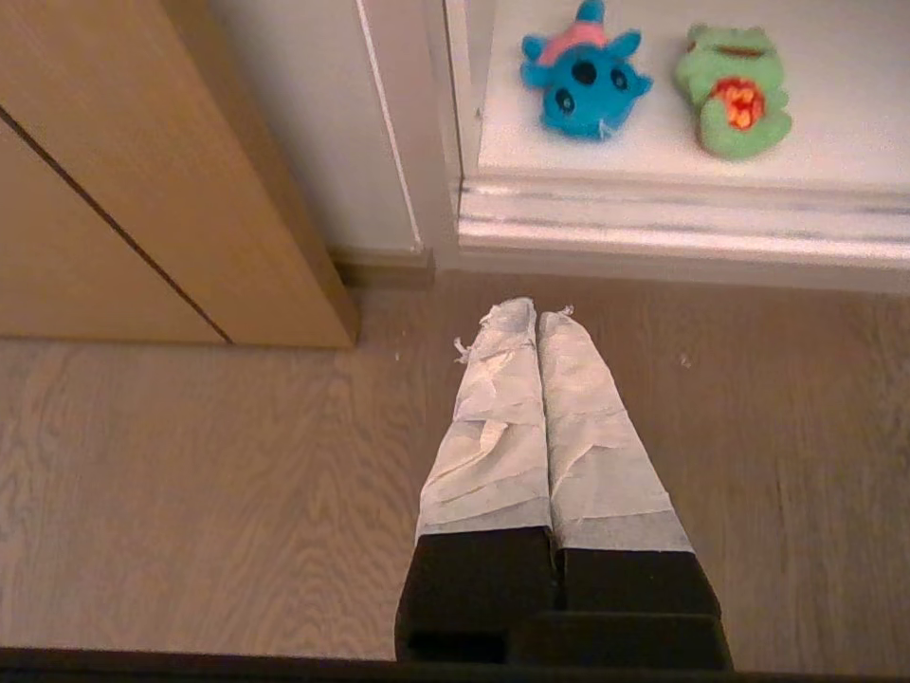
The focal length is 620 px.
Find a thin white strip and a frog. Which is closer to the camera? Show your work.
Thin white strip: at (380, 88), depth ≈ 52.0 cm
Frog: at (730, 64), depth ≈ 70.7 cm
Depths: 52.0 < 70.7
Closer to the camera: thin white strip
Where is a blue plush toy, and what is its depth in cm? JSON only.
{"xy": [578, 67], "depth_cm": 71.9}
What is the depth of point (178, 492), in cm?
68.9
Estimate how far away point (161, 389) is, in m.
0.740
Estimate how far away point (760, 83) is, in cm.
71.0
